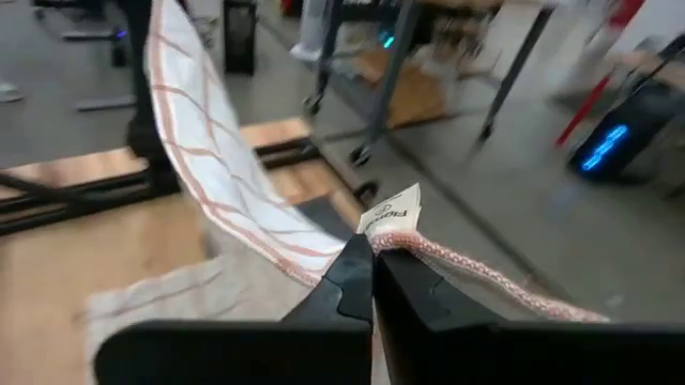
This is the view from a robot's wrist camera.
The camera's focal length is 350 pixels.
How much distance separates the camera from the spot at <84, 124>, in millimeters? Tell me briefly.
From the lens, the spot at <84, 124> is about 1948 millimeters away.
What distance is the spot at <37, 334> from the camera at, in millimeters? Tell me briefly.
Relative to the camera, the spot at <37, 334> sits at a depth of 500 millimeters.
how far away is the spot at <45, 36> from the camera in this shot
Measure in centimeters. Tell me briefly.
The depth of the spot at <45, 36> is 256.2 centimeters.
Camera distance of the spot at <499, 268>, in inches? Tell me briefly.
The camera is separated from the spot at <499, 268> by 69.5 inches.
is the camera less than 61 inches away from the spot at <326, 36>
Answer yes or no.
no
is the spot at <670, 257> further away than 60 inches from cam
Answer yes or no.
yes
